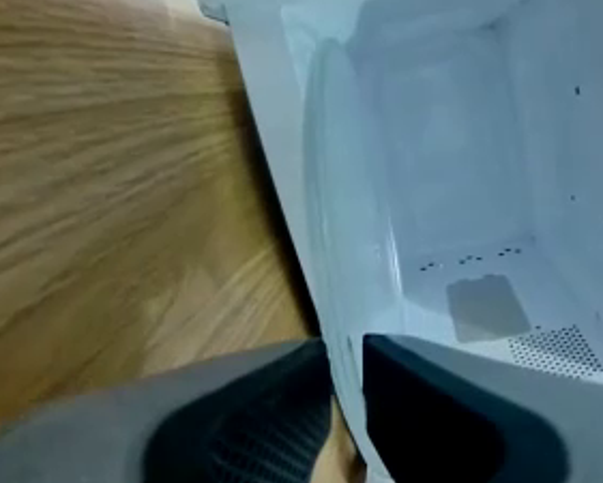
Question: What's the distance from my viewpoint to the spot at [249, 288]?
Answer: 6.6 inches from the camera.

Question: The spot at [288, 123] further away than the spot at [456, 153]?
Answer: no

Question: What's the camera's distance to the spot at [522, 417]?
Answer: I'd say 2.0 inches.

Question: Find the real distance, not the image one, between the spot at [288, 123] and the spot at [215, 65].
Answer: It comes to 2.2 inches.

Question: What's the distance from my viewpoint to the spot at [170, 458]?
Answer: I'd say 2.0 inches.

Question: What's the camera's distance to the spot at [215, 65]?
Answer: 6.2 inches from the camera.

